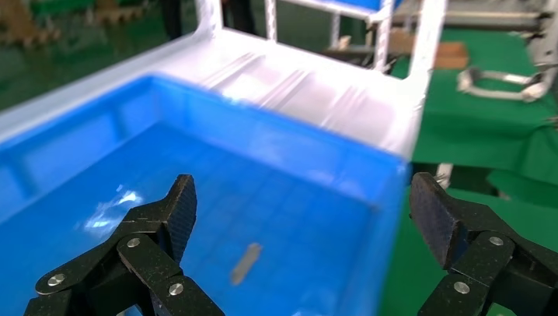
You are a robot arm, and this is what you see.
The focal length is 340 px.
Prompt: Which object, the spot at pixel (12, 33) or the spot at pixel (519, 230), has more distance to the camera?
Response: Comparing how far the spot at pixel (12, 33) and the spot at pixel (519, 230) are from the camera, the farther is the spot at pixel (12, 33).

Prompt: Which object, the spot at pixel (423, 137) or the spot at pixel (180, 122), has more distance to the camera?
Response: Comparing how far the spot at pixel (423, 137) and the spot at pixel (180, 122) are from the camera, the farther is the spot at pixel (423, 137).

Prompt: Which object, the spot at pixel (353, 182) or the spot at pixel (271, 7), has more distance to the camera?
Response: Comparing how far the spot at pixel (353, 182) and the spot at pixel (271, 7) are from the camera, the farther is the spot at pixel (271, 7).

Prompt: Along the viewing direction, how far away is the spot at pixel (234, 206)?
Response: The scene depth at the spot at pixel (234, 206) is 36.8cm.

